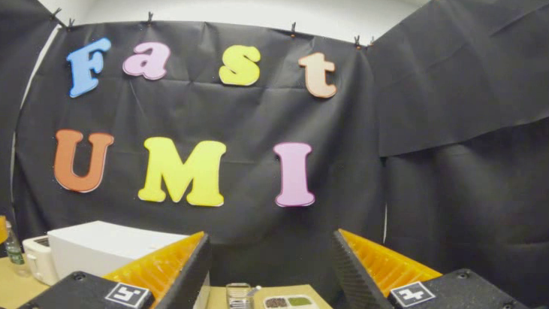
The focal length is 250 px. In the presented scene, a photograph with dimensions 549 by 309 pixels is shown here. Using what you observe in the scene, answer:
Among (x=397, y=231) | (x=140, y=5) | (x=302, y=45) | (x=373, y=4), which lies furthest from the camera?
(x=373, y=4)

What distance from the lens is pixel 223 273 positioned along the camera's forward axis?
0.87m

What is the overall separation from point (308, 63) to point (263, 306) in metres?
1.22

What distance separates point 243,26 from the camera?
1128 millimetres

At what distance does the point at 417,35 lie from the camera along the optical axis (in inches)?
32.25

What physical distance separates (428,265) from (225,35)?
153.5 centimetres

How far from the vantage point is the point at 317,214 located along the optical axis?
1007 millimetres

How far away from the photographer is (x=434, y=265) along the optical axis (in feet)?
2.22

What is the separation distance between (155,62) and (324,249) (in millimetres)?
1266

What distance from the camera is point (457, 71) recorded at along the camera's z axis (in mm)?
638

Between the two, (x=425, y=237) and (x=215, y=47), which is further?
(x=215, y=47)

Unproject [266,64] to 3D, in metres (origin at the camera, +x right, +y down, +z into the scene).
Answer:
(-0.034, -0.504, 1.110)

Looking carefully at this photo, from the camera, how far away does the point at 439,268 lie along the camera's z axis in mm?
649

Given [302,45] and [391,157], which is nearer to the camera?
[391,157]

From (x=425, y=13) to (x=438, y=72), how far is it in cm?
35.7

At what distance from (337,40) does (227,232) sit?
4.192ft

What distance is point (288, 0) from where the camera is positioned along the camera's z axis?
1662 mm

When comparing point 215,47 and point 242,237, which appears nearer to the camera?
point 242,237

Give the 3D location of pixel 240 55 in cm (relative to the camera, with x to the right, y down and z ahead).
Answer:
(-16.4, -55.5, 108.6)

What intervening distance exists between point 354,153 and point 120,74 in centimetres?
120.3

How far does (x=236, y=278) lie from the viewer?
880 millimetres

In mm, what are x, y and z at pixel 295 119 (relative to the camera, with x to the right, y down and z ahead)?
(97, -181, 1076)

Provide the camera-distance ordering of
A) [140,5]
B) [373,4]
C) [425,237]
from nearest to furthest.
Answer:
[425,237] → [140,5] → [373,4]
